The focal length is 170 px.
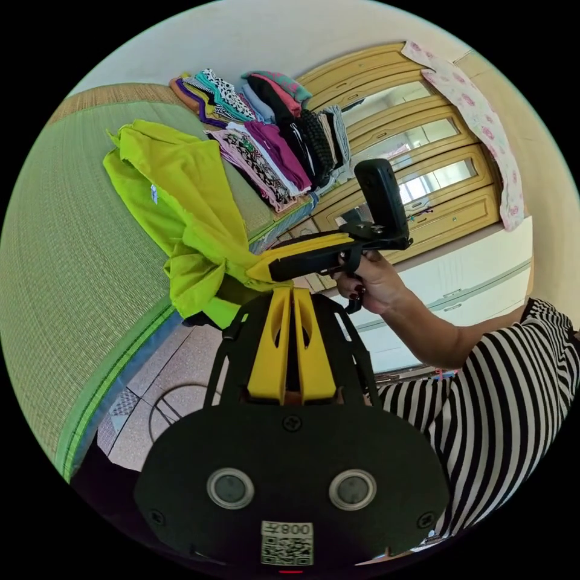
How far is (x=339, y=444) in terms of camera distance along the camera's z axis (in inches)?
1.58

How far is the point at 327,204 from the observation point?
1.391m

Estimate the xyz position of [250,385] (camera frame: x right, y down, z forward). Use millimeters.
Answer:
(-17, 37, 63)

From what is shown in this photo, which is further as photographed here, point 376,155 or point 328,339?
point 376,155

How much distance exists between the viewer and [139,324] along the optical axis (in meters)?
0.193

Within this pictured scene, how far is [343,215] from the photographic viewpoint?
4.674 ft

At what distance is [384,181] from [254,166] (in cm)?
57.4

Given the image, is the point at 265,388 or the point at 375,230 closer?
the point at 265,388

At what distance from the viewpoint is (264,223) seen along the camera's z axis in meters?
0.543

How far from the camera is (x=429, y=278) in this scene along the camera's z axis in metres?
1.430

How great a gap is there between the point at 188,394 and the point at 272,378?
2.769ft

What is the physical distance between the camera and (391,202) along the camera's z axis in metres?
0.151

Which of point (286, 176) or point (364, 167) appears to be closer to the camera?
point (364, 167)

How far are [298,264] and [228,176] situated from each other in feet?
1.789

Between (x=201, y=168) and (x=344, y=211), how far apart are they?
4.361 ft

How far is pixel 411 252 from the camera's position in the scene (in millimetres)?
1422

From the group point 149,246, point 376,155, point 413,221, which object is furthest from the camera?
point 413,221

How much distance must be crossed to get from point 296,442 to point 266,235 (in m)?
0.586

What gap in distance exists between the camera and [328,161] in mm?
819

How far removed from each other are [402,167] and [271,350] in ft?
5.417

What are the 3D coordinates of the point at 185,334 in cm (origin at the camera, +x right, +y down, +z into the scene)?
(-51.0, 18.5, 71.6)

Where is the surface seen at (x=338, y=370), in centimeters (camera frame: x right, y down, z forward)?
(2.0, 3.2, 6.9)

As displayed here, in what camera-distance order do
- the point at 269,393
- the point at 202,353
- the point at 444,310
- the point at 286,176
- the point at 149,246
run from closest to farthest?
the point at 269,393 → the point at 149,246 → the point at 286,176 → the point at 202,353 → the point at 444,310
